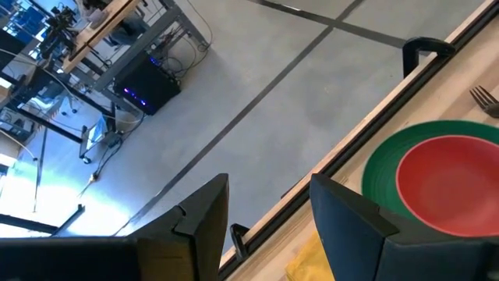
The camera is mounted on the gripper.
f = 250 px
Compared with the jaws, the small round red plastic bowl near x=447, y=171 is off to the right.
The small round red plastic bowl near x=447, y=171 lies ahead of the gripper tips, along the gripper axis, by 26 centimetres.
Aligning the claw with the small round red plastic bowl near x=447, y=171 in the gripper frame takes 30 centimetres to the right and 12 centimetres down.
